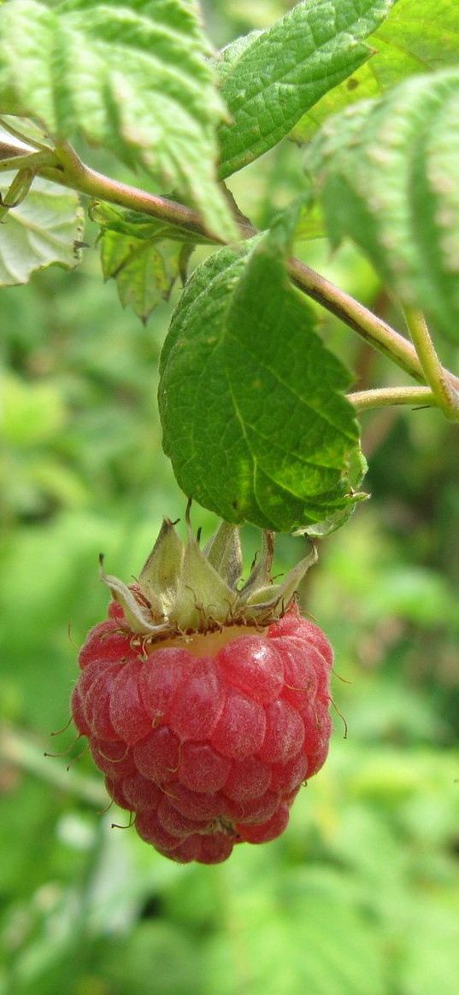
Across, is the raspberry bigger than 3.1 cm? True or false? false
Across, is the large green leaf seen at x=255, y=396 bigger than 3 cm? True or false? false
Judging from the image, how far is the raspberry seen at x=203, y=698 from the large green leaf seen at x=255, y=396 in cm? 2.5 cm
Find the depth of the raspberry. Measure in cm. 12.6 cm
